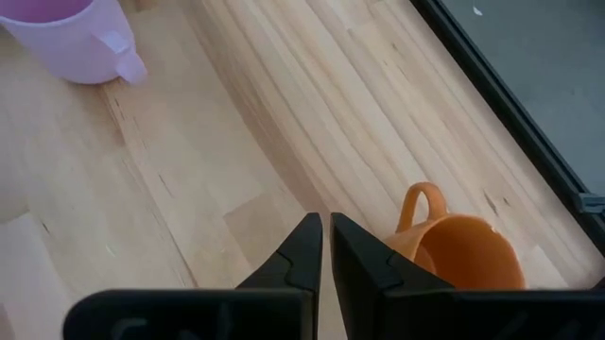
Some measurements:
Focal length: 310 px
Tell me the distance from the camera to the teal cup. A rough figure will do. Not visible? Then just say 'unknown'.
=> unknown
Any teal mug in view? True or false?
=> False.
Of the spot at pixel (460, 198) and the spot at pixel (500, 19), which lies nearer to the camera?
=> The spot at pixel (460, 198) is nearer.
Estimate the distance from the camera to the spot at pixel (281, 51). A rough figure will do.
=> Roughly 35 cm.
